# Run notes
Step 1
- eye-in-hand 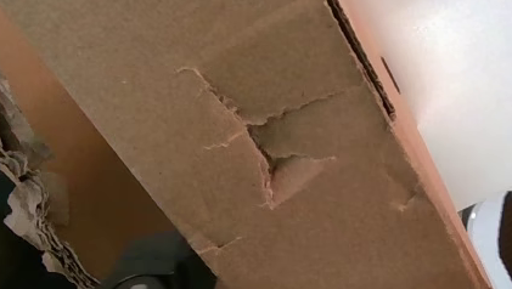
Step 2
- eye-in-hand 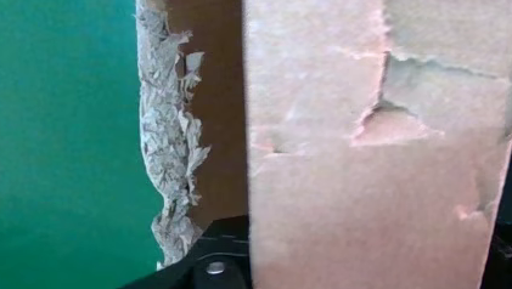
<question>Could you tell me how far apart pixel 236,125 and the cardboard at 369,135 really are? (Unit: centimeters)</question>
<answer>7.9 cm</answer>
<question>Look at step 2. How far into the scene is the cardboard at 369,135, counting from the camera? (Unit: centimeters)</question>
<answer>10.7 cm</answer>
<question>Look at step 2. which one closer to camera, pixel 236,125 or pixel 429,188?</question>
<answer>Pixel 429,188</answer>
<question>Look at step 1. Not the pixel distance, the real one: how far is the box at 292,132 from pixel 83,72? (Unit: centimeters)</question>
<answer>3.9 cm</answer>
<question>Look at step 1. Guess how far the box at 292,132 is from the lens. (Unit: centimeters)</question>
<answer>10.2 cm</answer>
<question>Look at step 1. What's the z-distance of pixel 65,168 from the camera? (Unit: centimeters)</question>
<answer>17.6 cm</answer>
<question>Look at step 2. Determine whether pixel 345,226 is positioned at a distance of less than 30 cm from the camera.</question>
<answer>Yes</answer>
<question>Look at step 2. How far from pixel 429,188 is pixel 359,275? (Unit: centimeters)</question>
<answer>2.6 cm</answer>
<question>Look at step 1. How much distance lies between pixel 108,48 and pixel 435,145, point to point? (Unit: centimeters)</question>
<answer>29.4 cm</answer>
